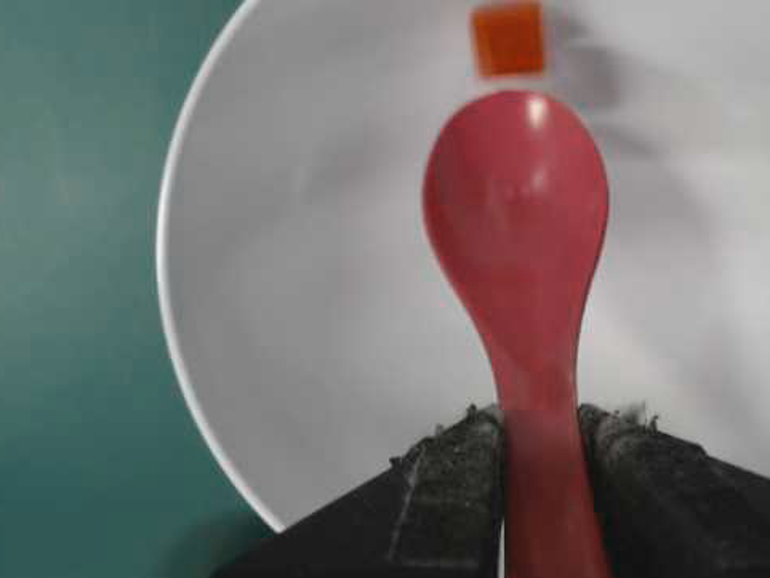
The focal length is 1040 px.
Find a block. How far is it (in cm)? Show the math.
Location: (509, 39)
Opposite edges: (473, 39), (543, 39)
Size in pixels = 543 - 473 = 70 px
True size ≈ 1.7 cm
Depth = focal length · true size / size in pixels = 1040 · 1.7 / 70 = 25.3 cm
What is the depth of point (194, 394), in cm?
22.1
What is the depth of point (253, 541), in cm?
29.7
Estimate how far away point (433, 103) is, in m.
0.262
